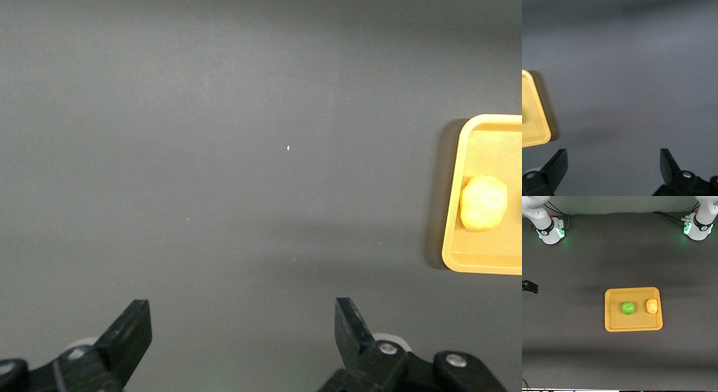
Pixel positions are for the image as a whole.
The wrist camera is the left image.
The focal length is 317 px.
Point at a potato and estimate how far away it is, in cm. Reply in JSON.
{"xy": [484, 203], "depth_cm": 48.8}
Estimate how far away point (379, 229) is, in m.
0.56
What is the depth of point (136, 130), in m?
0.55
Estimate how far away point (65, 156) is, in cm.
55.9
